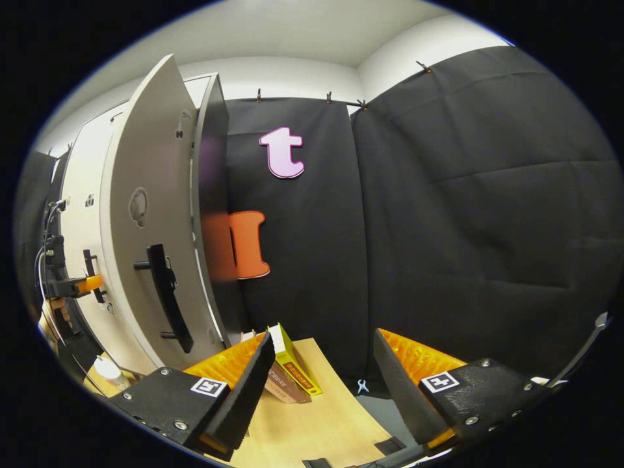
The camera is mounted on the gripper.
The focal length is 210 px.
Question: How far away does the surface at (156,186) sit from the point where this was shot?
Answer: 92 mm

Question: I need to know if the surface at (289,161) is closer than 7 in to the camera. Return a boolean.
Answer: false

